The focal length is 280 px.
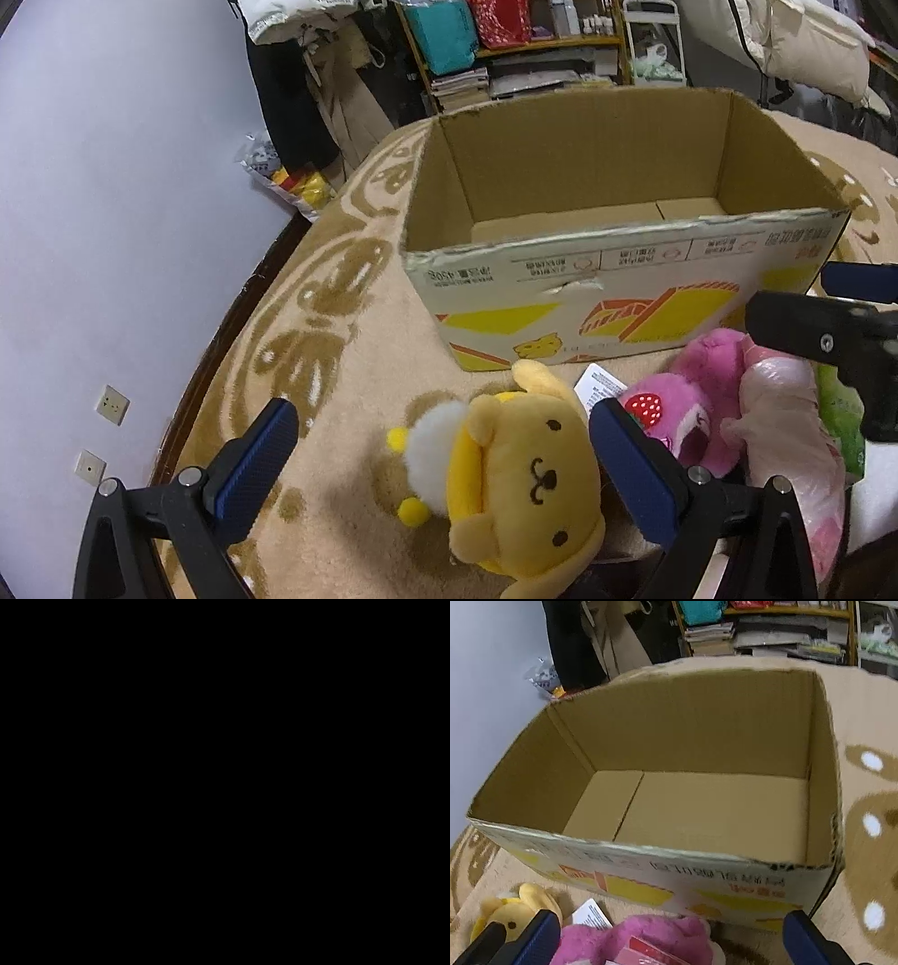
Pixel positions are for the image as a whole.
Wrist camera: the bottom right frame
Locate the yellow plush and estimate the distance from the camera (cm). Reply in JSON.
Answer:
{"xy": [514, 905], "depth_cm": 17.1}

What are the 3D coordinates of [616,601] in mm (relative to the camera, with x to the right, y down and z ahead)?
(-225, -757, 948)

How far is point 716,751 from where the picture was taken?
0.247 m

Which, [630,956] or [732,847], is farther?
[732,847]

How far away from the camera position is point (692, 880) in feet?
0.388

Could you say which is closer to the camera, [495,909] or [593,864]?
[593,864]

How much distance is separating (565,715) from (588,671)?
0.926 meters

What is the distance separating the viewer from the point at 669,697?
218mm

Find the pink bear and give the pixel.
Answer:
(655, 941)

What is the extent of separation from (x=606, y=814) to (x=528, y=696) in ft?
3.644

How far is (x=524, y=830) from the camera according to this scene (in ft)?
0.441

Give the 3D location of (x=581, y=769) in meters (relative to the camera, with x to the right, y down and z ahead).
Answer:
(-0.105, -0.018, 0.304)

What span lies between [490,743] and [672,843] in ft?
3.682

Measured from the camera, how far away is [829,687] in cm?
35.9

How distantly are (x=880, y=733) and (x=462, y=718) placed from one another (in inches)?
49.87

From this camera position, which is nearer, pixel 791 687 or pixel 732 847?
pixel 791 687

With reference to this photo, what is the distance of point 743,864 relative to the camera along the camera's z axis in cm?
9.1

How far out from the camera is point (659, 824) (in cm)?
25.0

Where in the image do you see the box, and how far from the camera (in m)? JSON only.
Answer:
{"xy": [673, 859], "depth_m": 0.103}

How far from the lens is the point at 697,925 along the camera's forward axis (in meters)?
0.164
